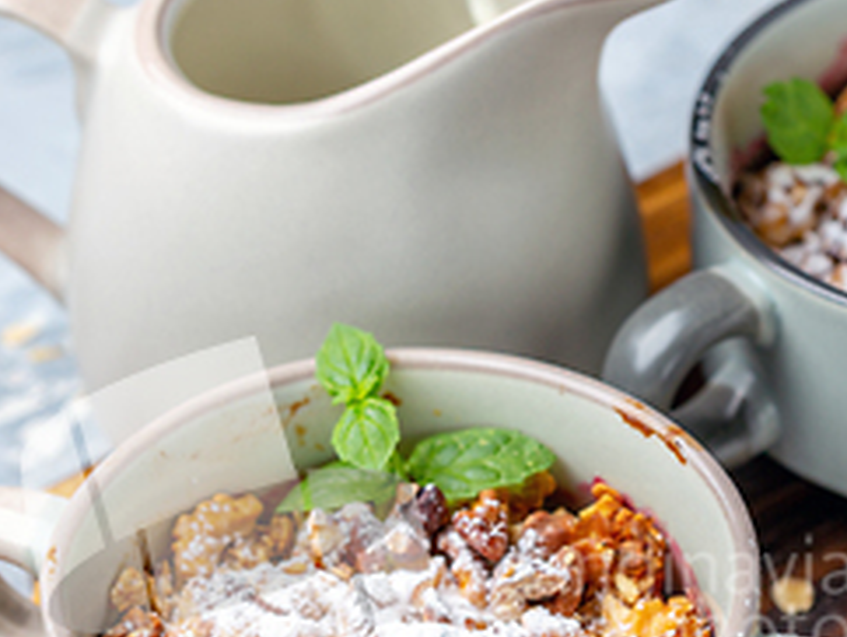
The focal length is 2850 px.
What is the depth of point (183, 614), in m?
0.465
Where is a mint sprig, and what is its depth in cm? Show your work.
Pixel: (379, 439)
Edge pixels: (316, 379), (547, 470)
Span in the image = sqrt((547 - 316)**2 + (470 - 379)**2) = 248 px
Physical span ~ 4.1 cm
Depth = focal length * physical span / span in the image = 2850 * 4.1 / 248 = 47.1 cm
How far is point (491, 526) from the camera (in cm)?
47.2
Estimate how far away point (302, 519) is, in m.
0.484
